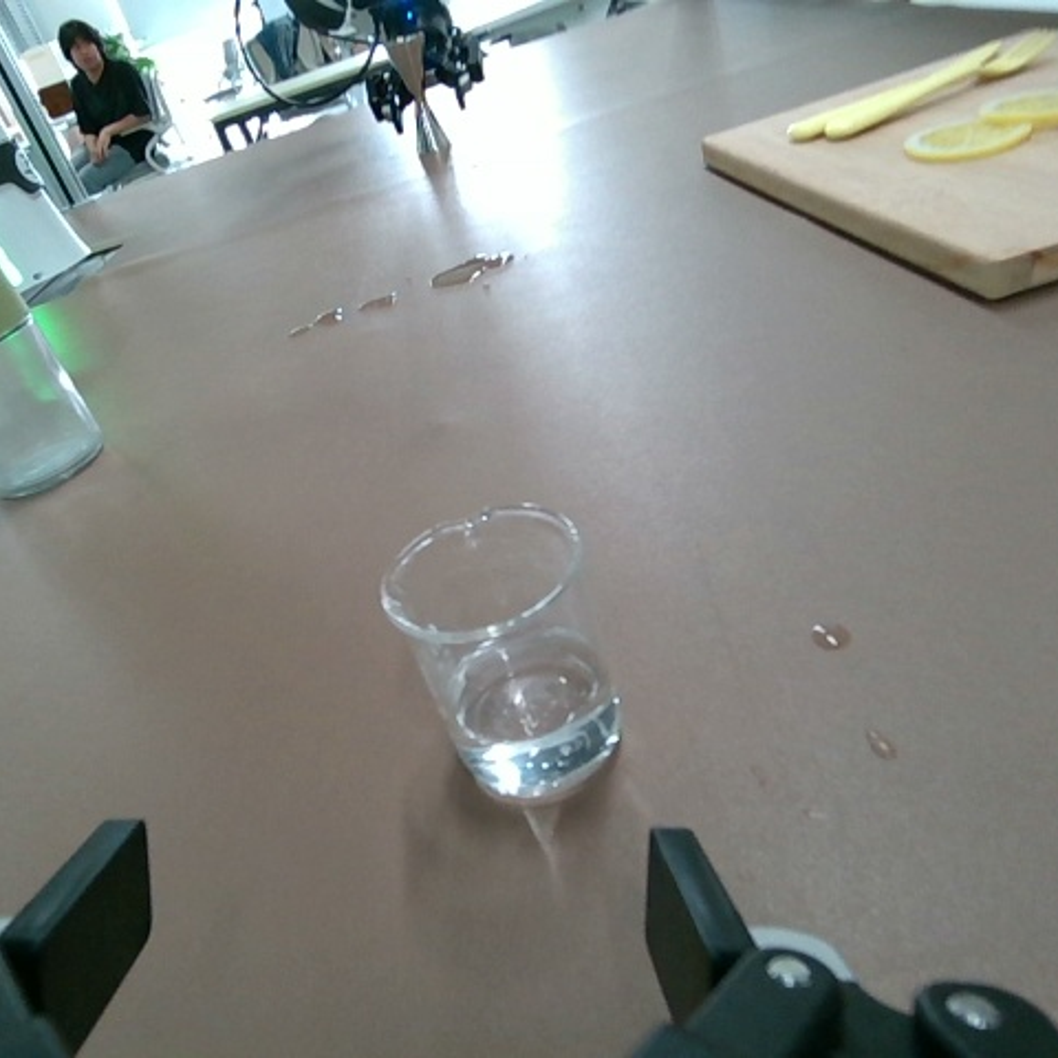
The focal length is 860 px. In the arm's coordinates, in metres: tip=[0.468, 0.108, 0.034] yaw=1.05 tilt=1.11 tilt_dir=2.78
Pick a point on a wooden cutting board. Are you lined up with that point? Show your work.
Wooden cutting board: pixel (1045, 210)
Where the gripper would land, going straight down: (469, 953)
Gap right in the picture ≈ 0.267 m
Gap up in the picture ≈ 0.271 m
Picture right, in the arm's axes = (cos(yaw), sin(yaw)) = (cos(1.05), sin(1.05)) = (0.498, 0.867)
Picture up, in the arm's axes = (-sin(yaw), cos(yaw)) = (-0.867, 0.498)
Move = gap right × picture right + gap up × picture up = 0.267 × (0.498, 0.867) + 0.271 × (-0.867, 0.498) = (-0.102, 0.366) m
Target = tip + move = (0.468, 0.108) + (-0.102, 0.366) = (0.366, 0.474) m
Length of the move = √((-0.102)² + 0.366²) = 0.380 m
Lined up (within 0.02 m)? 0.380 ≥ 0.02, so no
